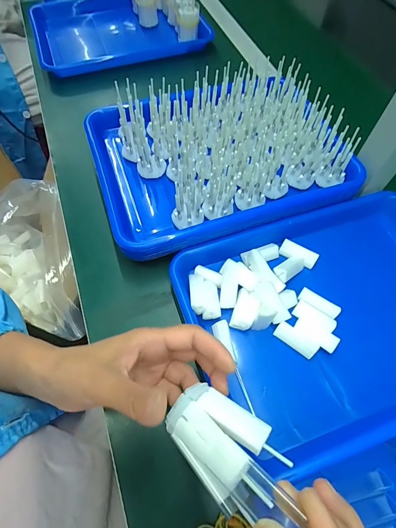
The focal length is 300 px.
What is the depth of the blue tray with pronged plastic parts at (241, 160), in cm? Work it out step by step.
Opposite edges: (103, 196), (358, 128)
Physical size: about 35.8 cm
Apparent size = sqrt((358 - 103)^2 + (196 - 128)^2) = 264 px
Depth = focal length * physical size / apparent size = 300 * 35.8 / 264 = 40.7 cm
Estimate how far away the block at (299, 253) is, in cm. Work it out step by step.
Opposite edges: (281, 245), (315, 262)
Physical size: about 4.8 cm
Apparent size = sqrt((315 - 281)^2 + (262 - 245)^2) = 38 px
Depth = focal length * physical size / apparent size = 300 * 4.8 / 38 = 37.9 cm
